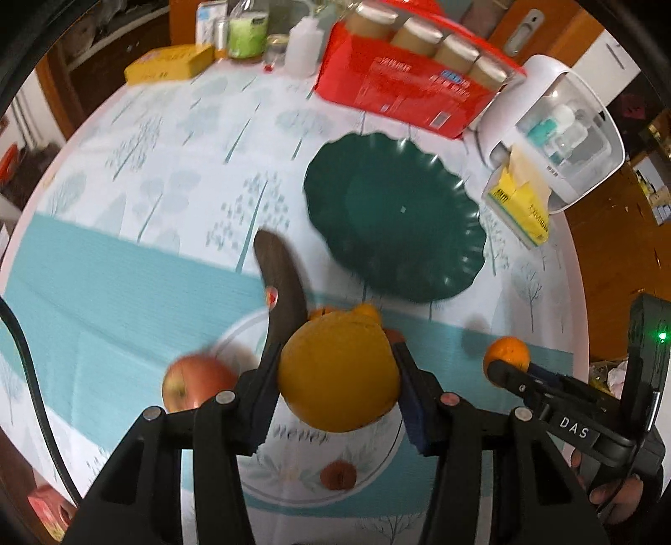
Straight-line distance, pixel (426, 294) to pixel (132, 212)? Use centimeters. Answer in a sentence.
It's about 34.9 cm.

Distance from pixel (433, 198) to pixel (310, 243)? Use centimeters. Tell me briefly.
Approximately 18.9 cm.

I want to know how far pixel (310, 243) is from the camera. Use centimeters. Answer in a sentence.
It's about 26.7 cm away.

Are the camera and pixel (360, 420) more than 12 cm apart? Answer yes or no.
no

Estimate depth: pixel (433, 198). Use centimeters. Tell me briefly.
32.5 cm.

Report the depth value at pixel (218, 133). Use centimeters. Answer in a sentence.
I'd estimate 28.8 cm.

